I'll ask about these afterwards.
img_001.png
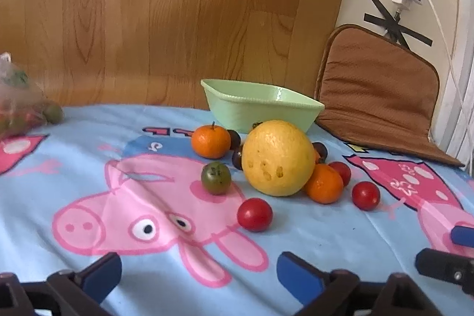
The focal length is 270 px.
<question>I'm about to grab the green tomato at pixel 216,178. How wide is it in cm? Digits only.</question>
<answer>2.6</answer>
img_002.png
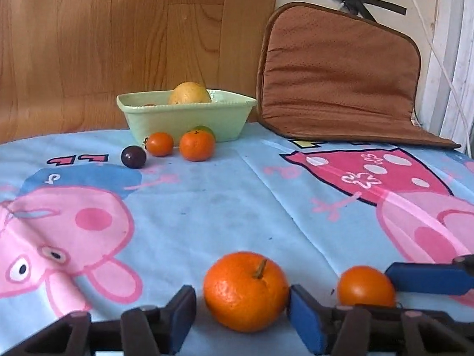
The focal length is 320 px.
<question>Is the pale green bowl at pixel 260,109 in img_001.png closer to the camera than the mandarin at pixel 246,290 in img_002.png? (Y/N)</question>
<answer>N</answer>
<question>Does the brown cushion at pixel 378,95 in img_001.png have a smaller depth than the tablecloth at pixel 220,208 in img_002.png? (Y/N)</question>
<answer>N</answer>
